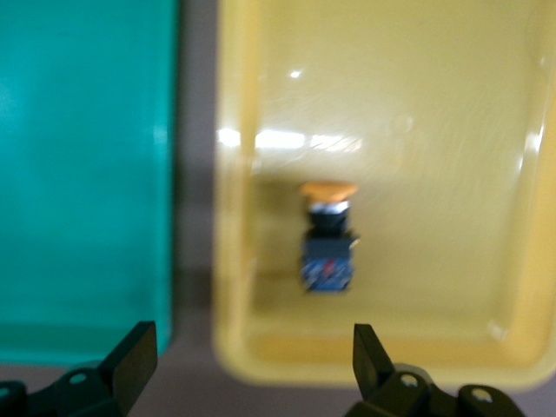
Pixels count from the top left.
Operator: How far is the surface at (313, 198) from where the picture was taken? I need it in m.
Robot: 0.241
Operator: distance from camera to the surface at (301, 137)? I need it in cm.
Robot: 25.2
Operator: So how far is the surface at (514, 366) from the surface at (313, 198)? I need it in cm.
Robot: 20.8
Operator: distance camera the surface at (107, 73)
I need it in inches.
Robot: 9.6
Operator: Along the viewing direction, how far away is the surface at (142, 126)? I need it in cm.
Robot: 24.9
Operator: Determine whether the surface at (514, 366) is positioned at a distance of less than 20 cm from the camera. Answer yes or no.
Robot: no
